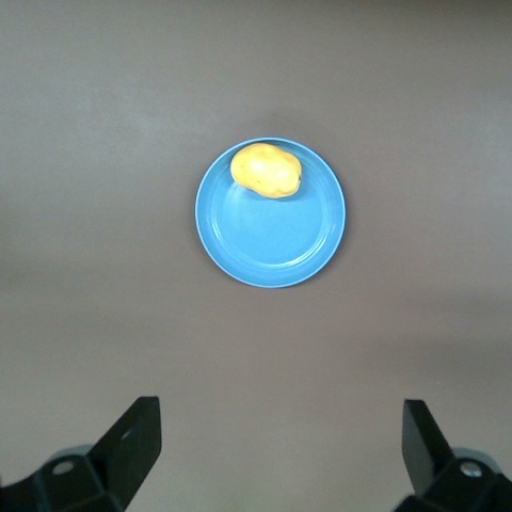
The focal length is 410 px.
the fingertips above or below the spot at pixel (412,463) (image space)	above
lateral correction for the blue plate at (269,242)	5 cm left
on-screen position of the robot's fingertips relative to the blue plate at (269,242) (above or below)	below
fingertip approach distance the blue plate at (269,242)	42 cm
